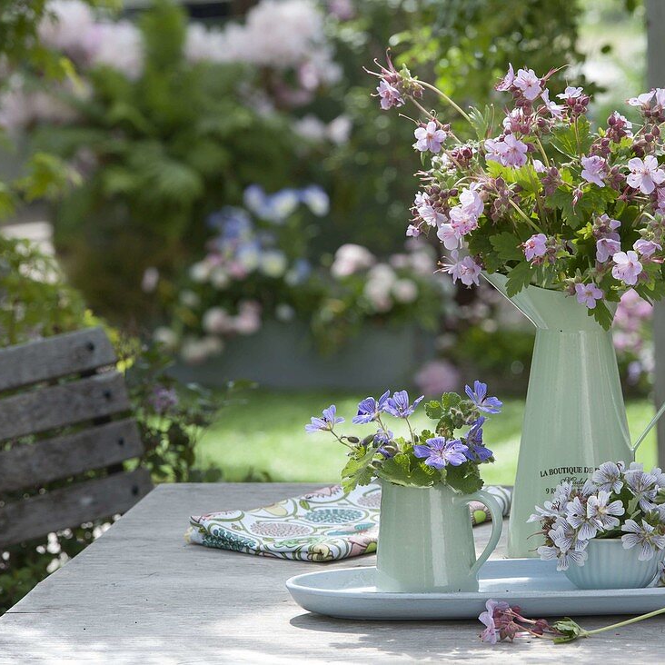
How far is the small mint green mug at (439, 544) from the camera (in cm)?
305.4
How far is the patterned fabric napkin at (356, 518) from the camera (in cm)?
333.3
